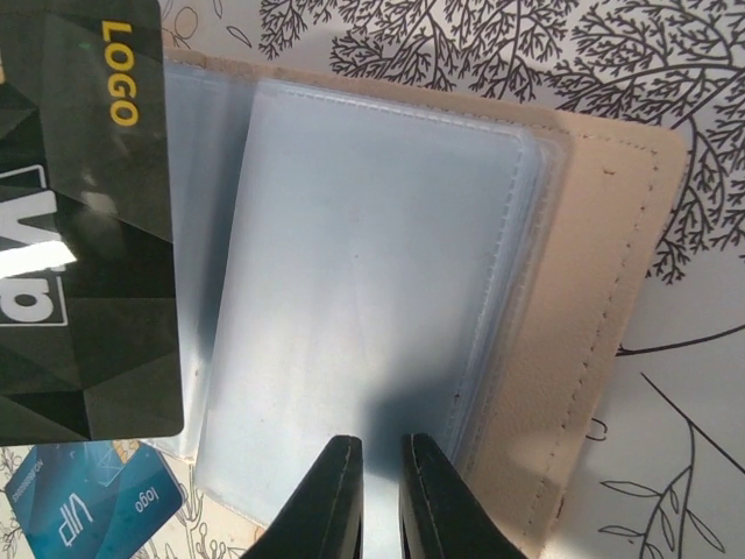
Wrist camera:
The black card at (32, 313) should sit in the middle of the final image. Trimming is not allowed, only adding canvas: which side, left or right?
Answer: Left
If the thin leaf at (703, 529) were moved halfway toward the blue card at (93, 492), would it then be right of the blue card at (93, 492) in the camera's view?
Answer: Yes
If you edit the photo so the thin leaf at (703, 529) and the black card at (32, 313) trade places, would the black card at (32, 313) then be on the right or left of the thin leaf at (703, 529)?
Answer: Right
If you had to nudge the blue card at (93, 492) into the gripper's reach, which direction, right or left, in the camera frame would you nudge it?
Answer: Right
